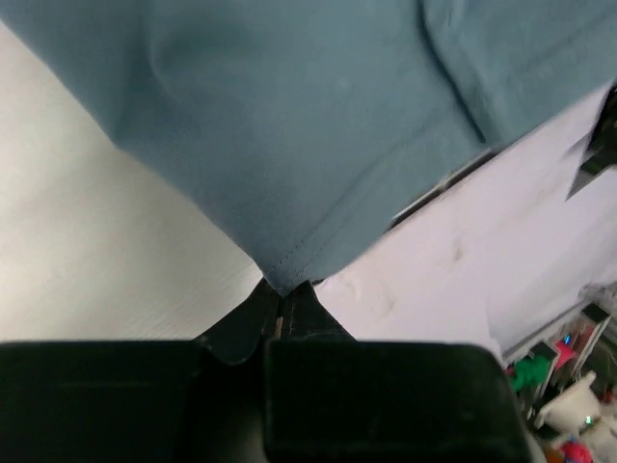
how far the spot at (359,273) from the spot at (389,231)
I need it in cm.
3.4 cm or so.
how far the spot at (142,89) from the spot at (434,308)
I need it in cm.
29.5 cm or so.
how far the spot at (233,62) from the spot at (537,120)
I need it in cm.
17.4 cm or so.
Of the spot at (389,231) and the spot at (233,62), which has the smaller depth?
Should be the spot at (233,62).
How far does the camera sit from the spot at (429,302), in cm?
Approximately 32.2 cm.
is the spot at (142,89) behind the spot at (537,120) depth-wise
Answer yes or no.
no
